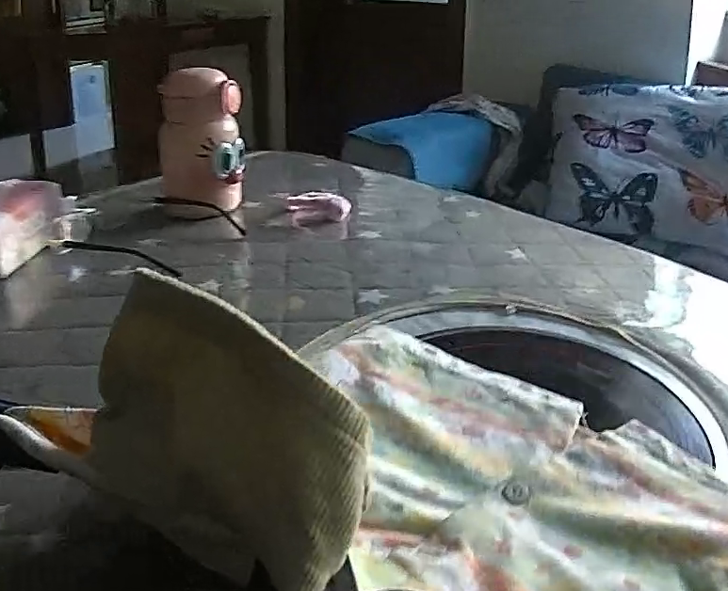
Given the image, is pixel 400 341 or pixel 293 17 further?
pixel 293 17

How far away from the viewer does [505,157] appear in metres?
1.862

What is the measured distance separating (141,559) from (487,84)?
7.250 ft

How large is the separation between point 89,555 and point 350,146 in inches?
58.78

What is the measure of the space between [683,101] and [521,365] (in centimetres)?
150.2

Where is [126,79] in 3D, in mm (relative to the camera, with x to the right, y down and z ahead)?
(-1105, -1065, 3116)

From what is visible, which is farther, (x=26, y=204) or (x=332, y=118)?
(x=332, y=118)

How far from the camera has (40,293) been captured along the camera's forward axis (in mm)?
542

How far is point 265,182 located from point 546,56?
5.212 feet

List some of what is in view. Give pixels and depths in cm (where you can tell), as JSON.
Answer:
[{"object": "green ribbed collar", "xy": [234, 439]}, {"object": "quilted table", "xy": [394, 251], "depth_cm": 63.7}, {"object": "round glass turntable", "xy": [629, 364]}, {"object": "pink cartoon bottle", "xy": [201, 138], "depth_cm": 67.2}, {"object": "butterfly cushion", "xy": [667, 171], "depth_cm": 159.4}, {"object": "small floral shirt", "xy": [563, 496]}]

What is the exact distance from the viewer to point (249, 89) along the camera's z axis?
9.882 ft

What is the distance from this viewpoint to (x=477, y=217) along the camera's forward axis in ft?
2.419

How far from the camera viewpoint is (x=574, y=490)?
329mm

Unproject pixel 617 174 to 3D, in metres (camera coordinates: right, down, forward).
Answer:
(0.621, -0.308, 1.627)

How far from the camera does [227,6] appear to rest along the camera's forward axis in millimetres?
2937

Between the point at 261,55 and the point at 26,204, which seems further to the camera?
the point at 261,55

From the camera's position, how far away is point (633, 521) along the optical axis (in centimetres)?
30.1

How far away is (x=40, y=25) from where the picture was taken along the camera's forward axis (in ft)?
13.058
